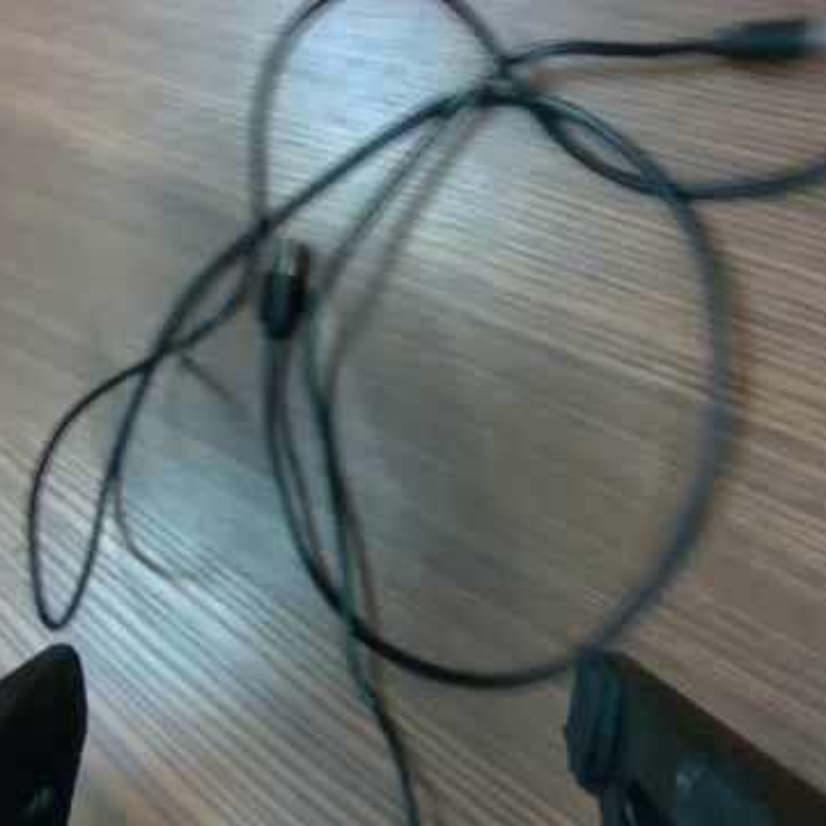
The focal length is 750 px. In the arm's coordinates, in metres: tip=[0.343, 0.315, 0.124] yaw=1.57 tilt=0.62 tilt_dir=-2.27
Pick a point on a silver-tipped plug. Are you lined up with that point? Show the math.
Silver-tipped plug: pixel (772, 37)
Going straight down, the gripper lands at: (567, 512)
Gap right in the picture ≈ 0.048 m
Gap up in the picture ≈ 0.122 m
Picture right, in the arm's axes = (cos(yaw), sin(yaw)) = (cos(1.57), sin(1.57)) = (0.001, 1.000)
Picture up, in the arm's axes = (-sin(yaw), cos(yaw)) = (-1.000, 0.001)
Move = gap right × picture right + gap up × picture up = 0.048 × (0.001, 1.000) + 0.122 × (-1.000, 0.001) = (-0.122, 0.048) m
Goal = tip + move = (0.343, 0.315) + (-0.122, 0.048) = (0.221, 0.363) m
Distance to move = √((-0.122)² + 0.048²) = 0.131 m
Lined up (within 0.02 m)? 0.131 ≥ 0.02, so no
